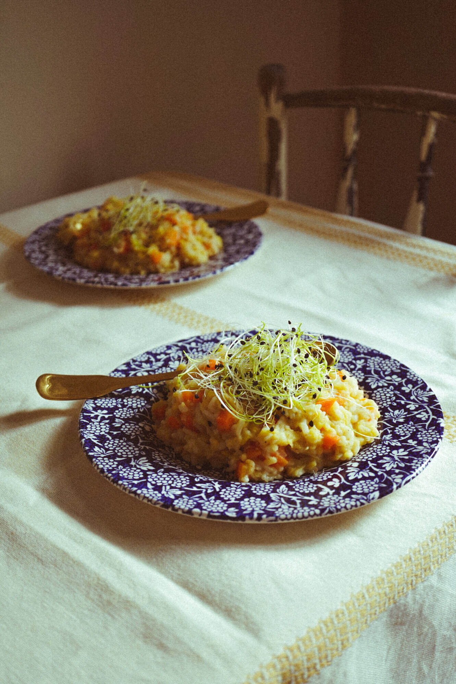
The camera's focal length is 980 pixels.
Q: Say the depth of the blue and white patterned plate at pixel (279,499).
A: 60.6cm
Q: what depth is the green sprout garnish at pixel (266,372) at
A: 67.3cm
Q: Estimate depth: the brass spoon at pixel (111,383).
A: 73.6cm
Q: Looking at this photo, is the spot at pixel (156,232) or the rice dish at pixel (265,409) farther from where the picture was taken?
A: The spot at pixel (156,232)
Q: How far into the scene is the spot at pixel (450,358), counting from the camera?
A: 79.2cm
